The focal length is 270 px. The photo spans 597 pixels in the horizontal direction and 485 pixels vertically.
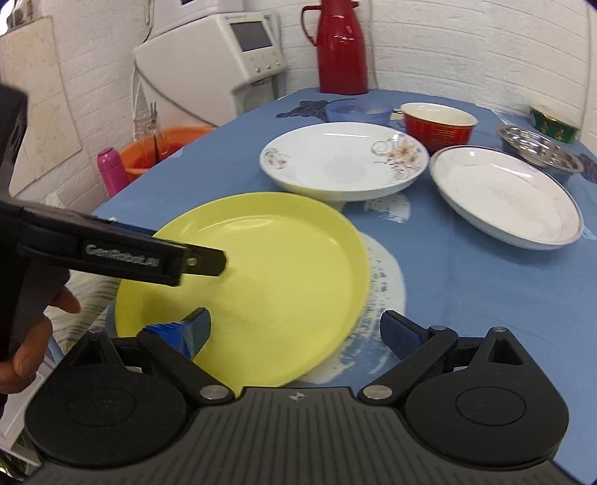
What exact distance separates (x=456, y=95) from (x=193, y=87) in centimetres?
77.5

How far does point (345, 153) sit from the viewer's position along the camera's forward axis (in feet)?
1.092

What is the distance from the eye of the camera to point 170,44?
615 millimetres

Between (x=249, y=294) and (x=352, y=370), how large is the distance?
0.285 ft

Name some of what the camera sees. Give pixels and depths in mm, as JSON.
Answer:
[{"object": "white appliance", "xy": [238, 40], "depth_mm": 591}]

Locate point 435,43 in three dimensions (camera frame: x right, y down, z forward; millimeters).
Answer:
(378, -550, 550)

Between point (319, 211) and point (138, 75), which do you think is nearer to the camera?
point (319, 211)

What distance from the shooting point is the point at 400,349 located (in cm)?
11.3

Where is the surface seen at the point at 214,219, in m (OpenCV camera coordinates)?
(-0.075, -0.021, 0.244)

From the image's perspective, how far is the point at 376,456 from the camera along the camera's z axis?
1.45 inches

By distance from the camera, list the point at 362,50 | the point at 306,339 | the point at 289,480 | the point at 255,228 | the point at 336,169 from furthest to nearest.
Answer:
the point at 362,50, the point at 336,169, the point at 255,228, the point at 306,339, the point at 289,480

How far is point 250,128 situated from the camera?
0.487m

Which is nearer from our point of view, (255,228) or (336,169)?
(255,228)

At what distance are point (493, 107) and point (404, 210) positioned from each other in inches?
26.35

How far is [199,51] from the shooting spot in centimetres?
60.9

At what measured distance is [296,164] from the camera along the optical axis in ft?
1.067

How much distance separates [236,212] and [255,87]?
26.79 inches

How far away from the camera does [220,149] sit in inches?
16.55
